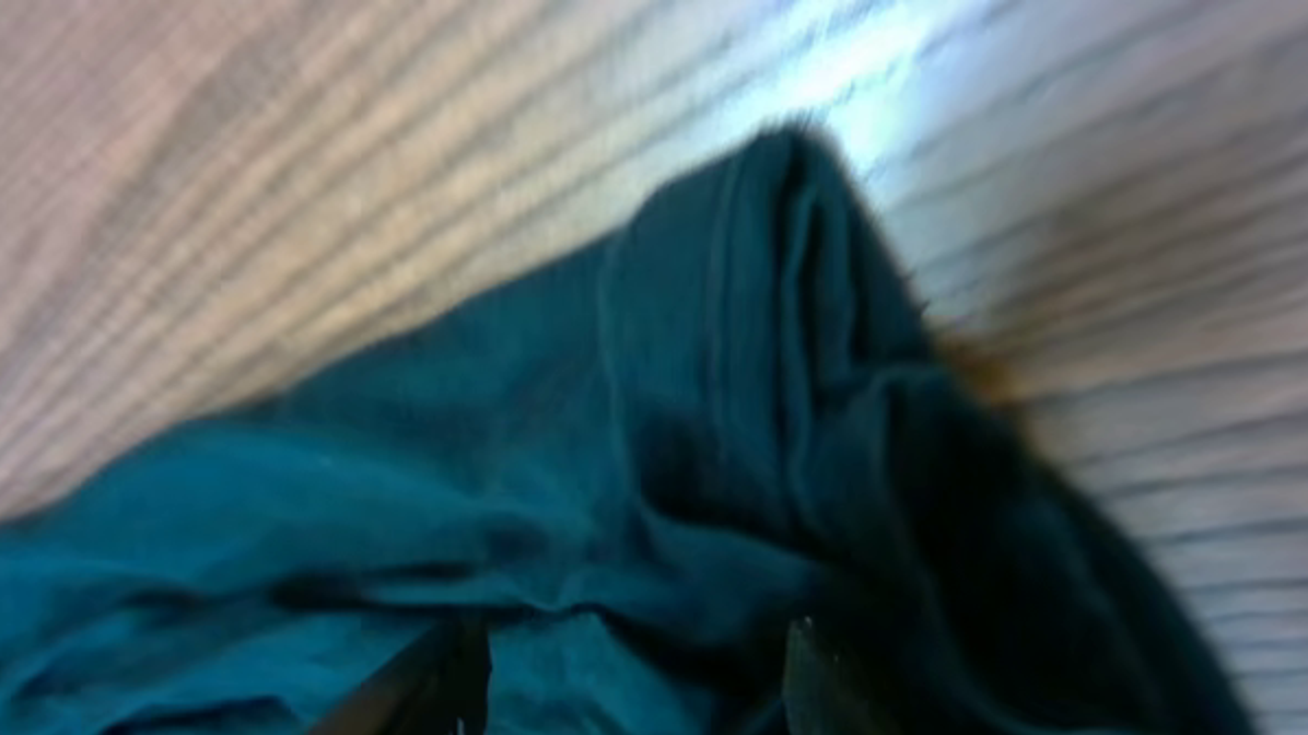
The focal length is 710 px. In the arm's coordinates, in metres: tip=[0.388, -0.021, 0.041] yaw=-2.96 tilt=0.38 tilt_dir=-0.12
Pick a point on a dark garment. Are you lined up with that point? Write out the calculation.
Dark garment: pixel (668, 456)
Spot straight below the gripper: (713, 520)
Error right in the image: about -0.009 m
Error up in the image: about 0.010 m
Image right, in the arm's axes = (cos(yaw), sin(yaw)) = (cos(-2.96), sin(-2.96)) = (-0.984, -0.181)
Image up, in the arm's axes = (-sin(yaw), cos(yaw)) = (0.181, -0.984)
Move = error right * image right + error up * image up = -0.009 * (-0.984, -0.181) + 0.010 * (0.181, -0.984) = (0.011, -0.008) m
Target = tip + move = (0.388, -0.021) + (0.011, -0.008) = (0.399, -0.029) m
Distance to move = sqrt(0.011^2 + (-0.008)^2) = 0.014 m
Lined up (within 0.02 m)? 0.014 < 0.02, so yes
